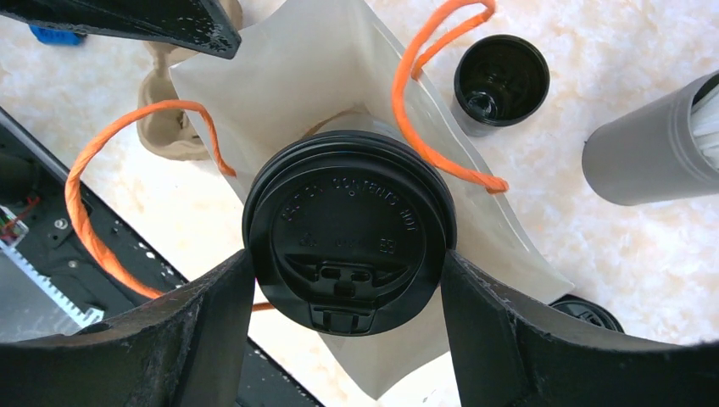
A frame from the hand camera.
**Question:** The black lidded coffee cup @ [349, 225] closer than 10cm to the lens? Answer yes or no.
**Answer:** no

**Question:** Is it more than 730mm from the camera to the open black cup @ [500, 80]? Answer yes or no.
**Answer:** no

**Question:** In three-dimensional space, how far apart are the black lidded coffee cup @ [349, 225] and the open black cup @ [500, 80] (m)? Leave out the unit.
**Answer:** 0.36

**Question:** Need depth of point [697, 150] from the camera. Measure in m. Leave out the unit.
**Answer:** 0.29

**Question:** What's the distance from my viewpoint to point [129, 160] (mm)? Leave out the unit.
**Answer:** 480

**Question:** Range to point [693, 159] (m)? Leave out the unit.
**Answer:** 0.30

